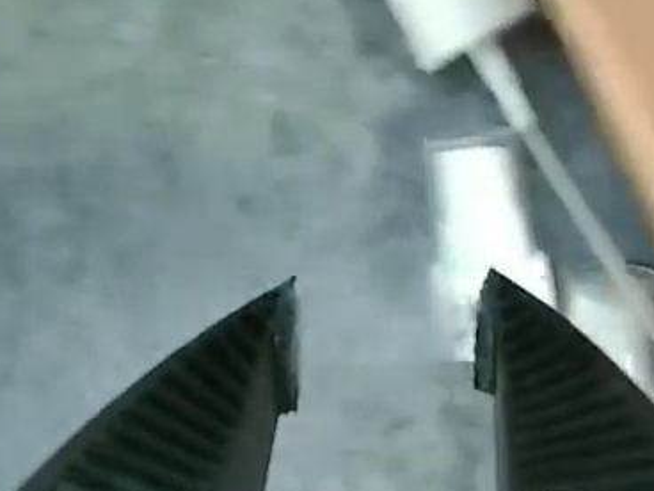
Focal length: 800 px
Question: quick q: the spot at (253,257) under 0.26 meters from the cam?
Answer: yes

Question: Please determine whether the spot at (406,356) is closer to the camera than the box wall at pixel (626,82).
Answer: no

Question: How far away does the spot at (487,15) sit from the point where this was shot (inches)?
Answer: roughly 5.0 inches

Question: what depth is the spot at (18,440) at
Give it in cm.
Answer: roughly 18.9 centimeters

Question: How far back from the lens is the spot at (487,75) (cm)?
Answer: roughly 13.5 centimeters

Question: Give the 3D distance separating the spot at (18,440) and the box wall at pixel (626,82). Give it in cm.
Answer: roughly 15.3 centimeters

